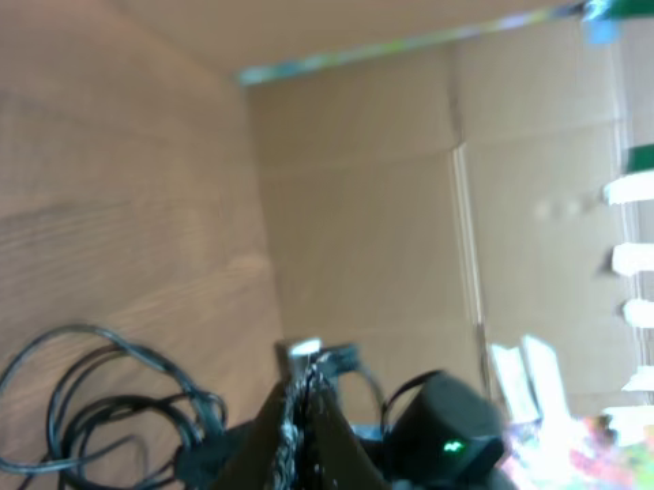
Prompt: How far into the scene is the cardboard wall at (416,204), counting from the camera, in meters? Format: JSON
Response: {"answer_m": 0.959}

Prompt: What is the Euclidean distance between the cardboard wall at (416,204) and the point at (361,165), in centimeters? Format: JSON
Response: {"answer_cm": 14.5}

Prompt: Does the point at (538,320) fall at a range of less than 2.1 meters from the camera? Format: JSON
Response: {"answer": true}

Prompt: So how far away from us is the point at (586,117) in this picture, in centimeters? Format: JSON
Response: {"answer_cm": 88.4}

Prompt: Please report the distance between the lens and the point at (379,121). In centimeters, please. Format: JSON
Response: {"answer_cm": 95.2}

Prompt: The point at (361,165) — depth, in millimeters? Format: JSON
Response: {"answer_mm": 969}

